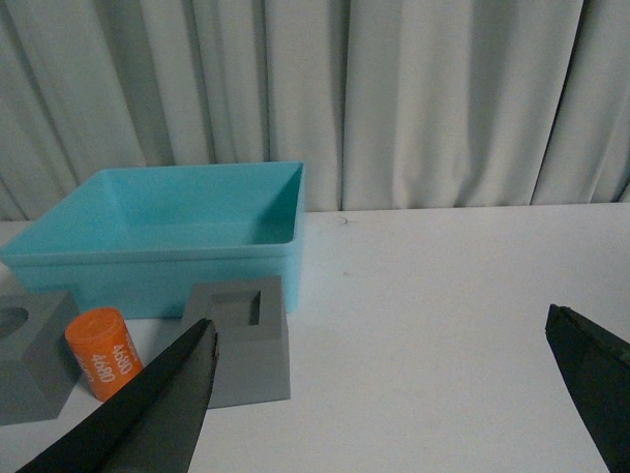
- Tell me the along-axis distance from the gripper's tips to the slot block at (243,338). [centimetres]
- 18.0 centimetres
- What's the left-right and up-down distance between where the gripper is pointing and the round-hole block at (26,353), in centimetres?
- 26.5 centimetres left / 19.2 centimetres down
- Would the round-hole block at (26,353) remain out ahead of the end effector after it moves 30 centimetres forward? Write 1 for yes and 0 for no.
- 0
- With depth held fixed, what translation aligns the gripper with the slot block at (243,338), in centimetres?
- 8.3 centimetres left / 18.6 centimetres down
